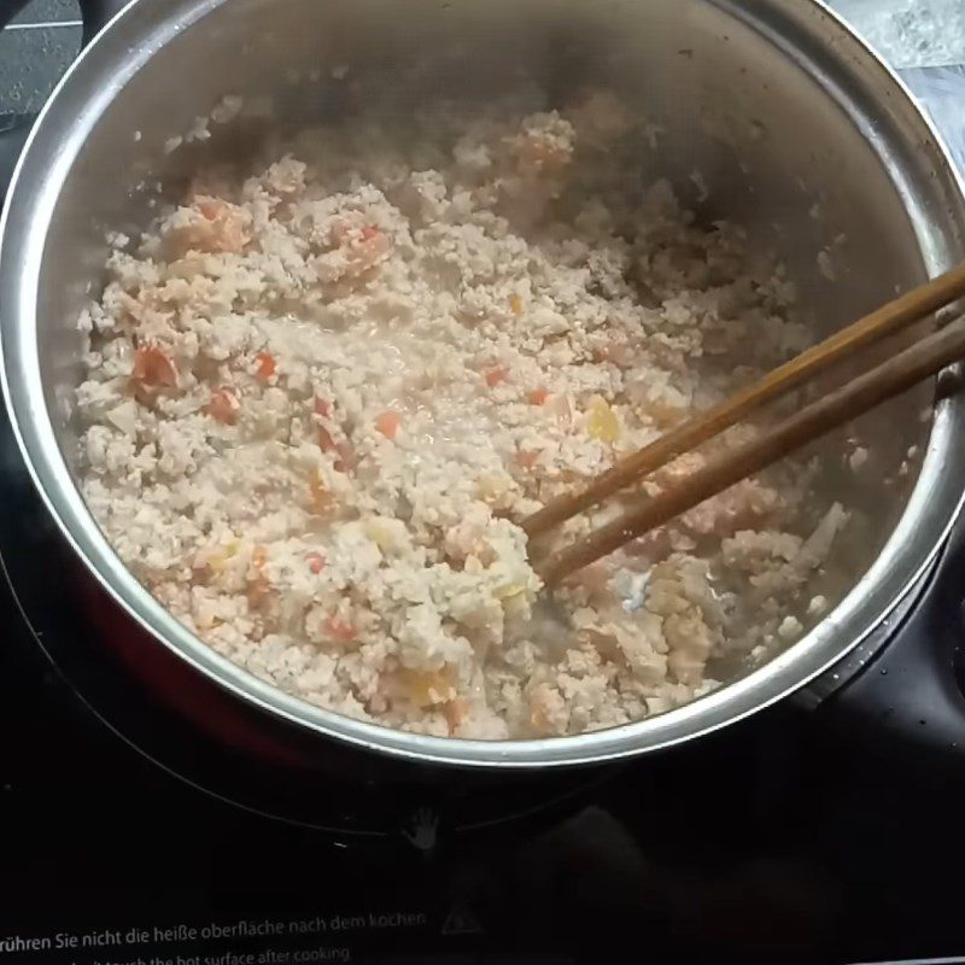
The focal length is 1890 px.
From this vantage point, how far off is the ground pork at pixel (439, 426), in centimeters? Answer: It's 45.9cm away.
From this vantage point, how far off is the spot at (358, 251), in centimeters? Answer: It's 46.8cm away.
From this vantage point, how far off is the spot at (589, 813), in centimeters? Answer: It's 40.9cm away.
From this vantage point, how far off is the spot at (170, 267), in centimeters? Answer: It's 45.9cm away.
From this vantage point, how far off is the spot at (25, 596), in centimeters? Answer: It's 41.2cm away.
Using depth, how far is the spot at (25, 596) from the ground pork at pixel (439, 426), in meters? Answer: It comes to 0.108m.
